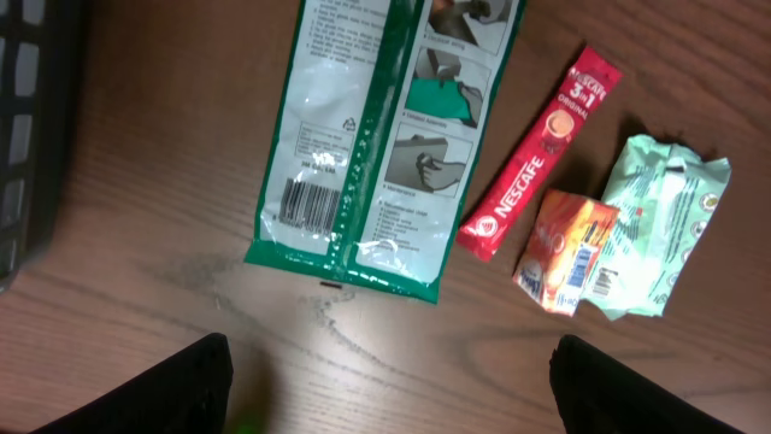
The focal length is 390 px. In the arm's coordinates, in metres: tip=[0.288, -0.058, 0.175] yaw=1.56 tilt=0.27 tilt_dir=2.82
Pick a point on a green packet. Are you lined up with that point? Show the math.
Green packet: at (665, 187)
Where the gripper would land: (366, 217)
Offset right in the image: about 0.203 m
Offset up in the image: about 0.022 m
Image right, in the arm's axes = (cos(yaw), sin(yaw)) = (cos(1.56), sin(1.56)) = (0.011, 1.000)
Image up, in the arm's axes = (-sin(yaw), cos(yaw)) = (-1.000, 0.011)
Move = offset right * image right + offset up * image up = 0.203 * (0.011, 1.000) + 0.022 * (-1.000, 0.011) = (-0.020, 0.203) m
Goal = tip + move = (0.288, -0.058) + (-0.020, 0.203) = (0.268, 0.145) m
Distance to move = sqrt((-0.020)^2 + 0.203^2) = 0.204 m
Lined up (within 0.02 m)? 0.204 >= 0.02, so no
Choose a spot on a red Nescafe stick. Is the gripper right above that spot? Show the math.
Red Nescafe stick: at (593, 77)
Where the gripper would land: (366, 217)
Offset right in the image: about 0.150 m
Offset up in the image: about 0.093 m
Image right, in the arm's axes = (cos(yaw), sin(yaw)) = (cos(1.56), sin(1.56)) = (0.011, 1.000)
Image up, in the arm's axes = (-sin(yaw), cos(yaw)) = (-1.000, 0.011)
Move = offset right * image right + offset up * image up = 0.150 * (0.011, 1.000) + 0.093 * (-1.000, 0.011) = (-0.091, 0.151) m
Goal = tip + move = (0.288, -0.058) + (-0.091, 0.151) = (0.197, 0.093) m
Distance to move = sqrt((-0.091)^2 + 0.151^2) = 0.176 m
Lined up (within 0.02 m)? 0.176 >= 0.02, so no
